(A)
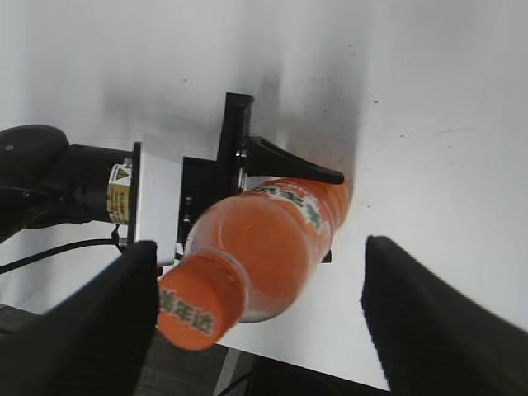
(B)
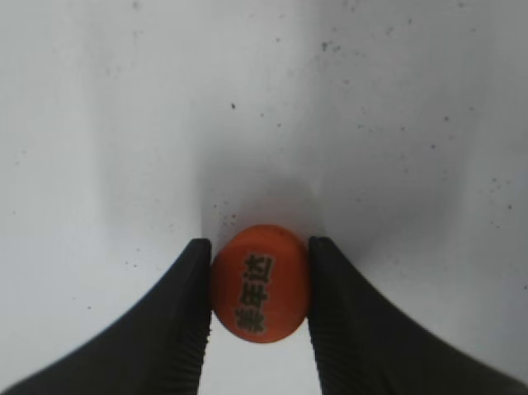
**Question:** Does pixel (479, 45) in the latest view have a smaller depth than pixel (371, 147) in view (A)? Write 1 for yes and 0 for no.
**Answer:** 1

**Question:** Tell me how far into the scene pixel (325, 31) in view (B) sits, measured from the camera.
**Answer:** 10.6 cm

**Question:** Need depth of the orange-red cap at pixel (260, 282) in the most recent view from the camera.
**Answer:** 10.6 cm

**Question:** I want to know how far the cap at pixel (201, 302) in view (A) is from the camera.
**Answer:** 13.3 cm

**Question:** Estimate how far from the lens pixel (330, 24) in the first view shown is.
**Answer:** 34.1 cm

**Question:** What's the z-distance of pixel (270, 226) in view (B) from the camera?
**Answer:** 12.0 cm

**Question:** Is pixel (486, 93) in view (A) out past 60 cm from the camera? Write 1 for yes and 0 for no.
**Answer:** 0

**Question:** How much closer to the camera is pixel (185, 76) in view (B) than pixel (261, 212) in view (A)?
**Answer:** 6.1 cm

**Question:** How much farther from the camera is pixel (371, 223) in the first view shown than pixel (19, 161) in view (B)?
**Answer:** 21.7 cm

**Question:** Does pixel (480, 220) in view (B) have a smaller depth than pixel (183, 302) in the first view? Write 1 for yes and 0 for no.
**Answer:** 1

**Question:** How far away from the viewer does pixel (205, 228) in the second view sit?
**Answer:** 13.0 cm

